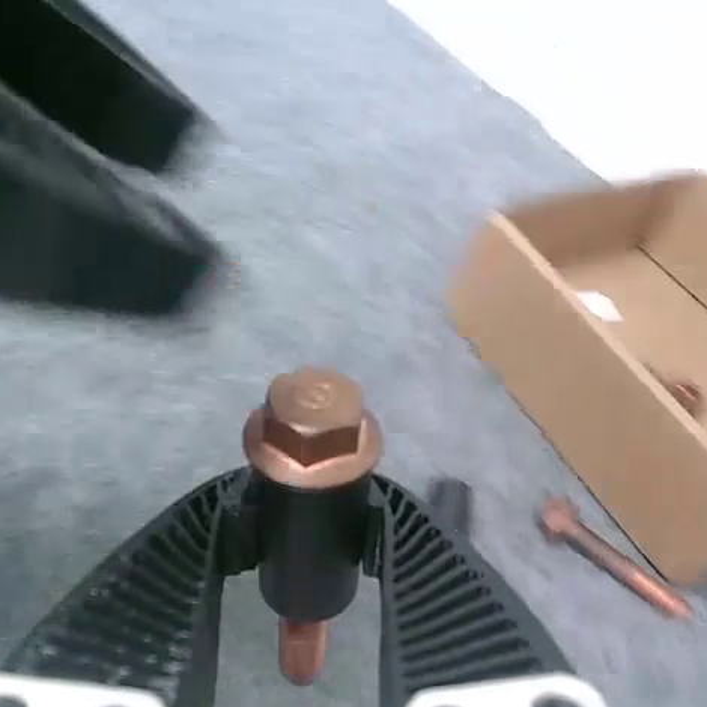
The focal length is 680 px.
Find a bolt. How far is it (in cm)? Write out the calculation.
Location: (558, 522)
Edges: (543, 507), (673, 616)
Apparent span = √((673 − 543)² + (616 − 507)²) = 170 px
Real span ≈ 7.0 cm
Depth = focal length × real span ÷ apparent span = 680 × 7.0 ÷ 170 = 28.0 cm
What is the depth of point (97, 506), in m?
0.26
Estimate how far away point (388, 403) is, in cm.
32.1
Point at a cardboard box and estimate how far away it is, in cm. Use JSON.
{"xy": [706, 294], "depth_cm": 43.7}
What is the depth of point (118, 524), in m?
0.25
